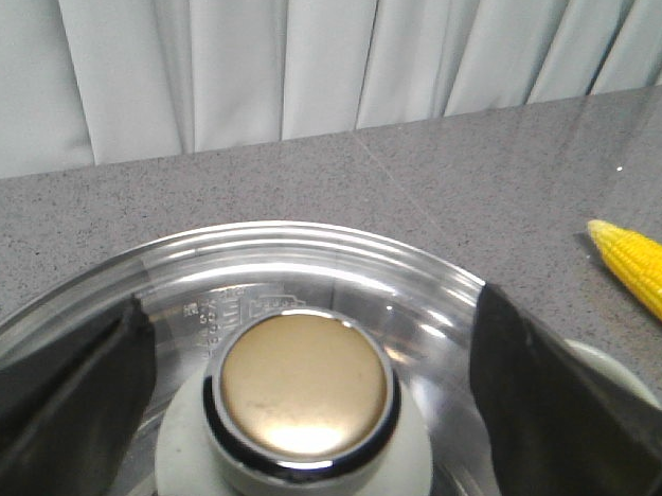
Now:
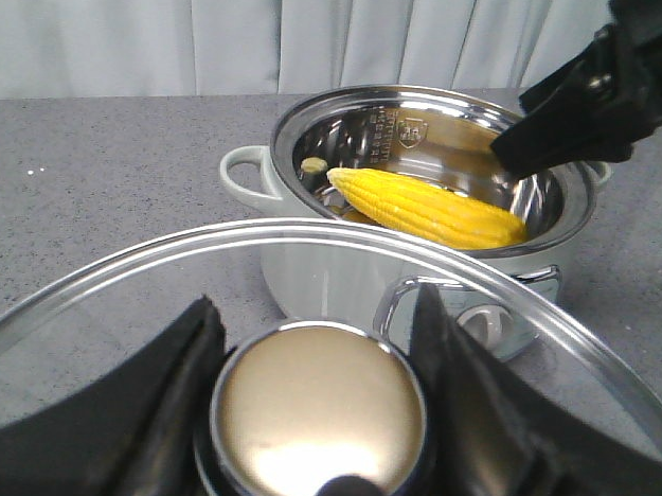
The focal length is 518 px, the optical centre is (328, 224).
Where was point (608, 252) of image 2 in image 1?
hidden
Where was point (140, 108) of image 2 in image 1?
out of view
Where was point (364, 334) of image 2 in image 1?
moved
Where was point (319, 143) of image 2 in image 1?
hidden
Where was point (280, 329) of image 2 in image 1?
moved
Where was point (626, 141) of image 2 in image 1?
moved
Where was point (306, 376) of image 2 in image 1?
moved
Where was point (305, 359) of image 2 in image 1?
moved
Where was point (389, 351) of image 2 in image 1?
moved
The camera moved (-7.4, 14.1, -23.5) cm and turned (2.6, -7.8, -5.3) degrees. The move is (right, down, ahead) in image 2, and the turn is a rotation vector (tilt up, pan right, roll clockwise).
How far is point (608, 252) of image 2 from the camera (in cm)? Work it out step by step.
Match in image 1: hidden, so can't triangulate
Estimated depth ≈ 52.9 cm
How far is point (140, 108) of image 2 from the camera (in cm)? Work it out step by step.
Match in image 1: out of view, so can't triangulate
Estimated depth ≈ 68.1 cm
